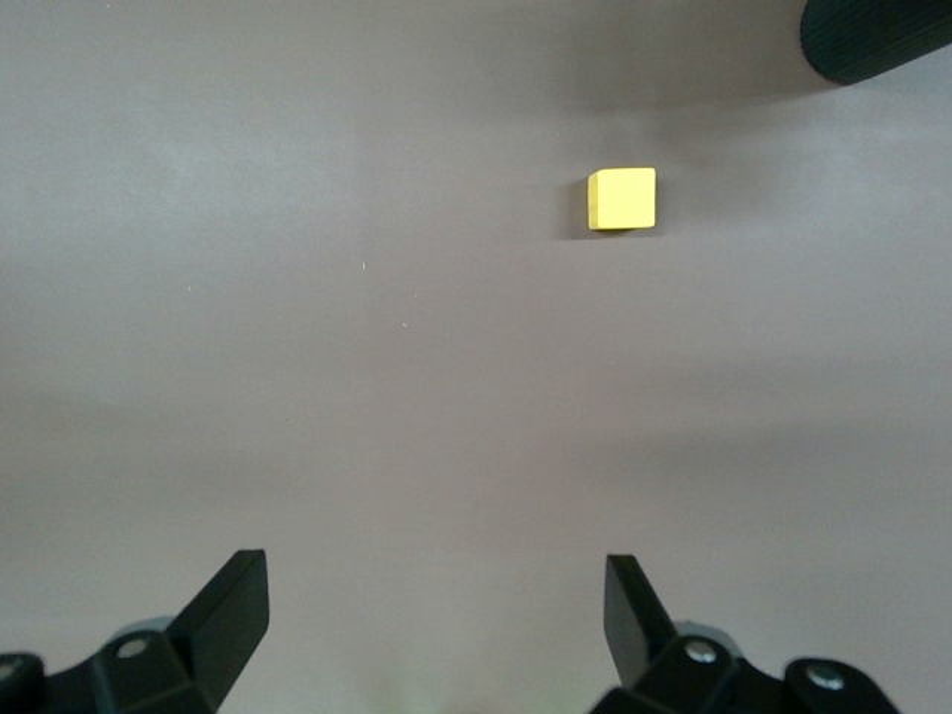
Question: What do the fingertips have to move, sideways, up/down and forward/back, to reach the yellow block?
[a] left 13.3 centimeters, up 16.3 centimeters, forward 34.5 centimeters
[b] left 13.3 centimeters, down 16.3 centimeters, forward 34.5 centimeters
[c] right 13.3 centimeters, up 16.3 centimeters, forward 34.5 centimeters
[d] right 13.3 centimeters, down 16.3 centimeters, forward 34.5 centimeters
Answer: c

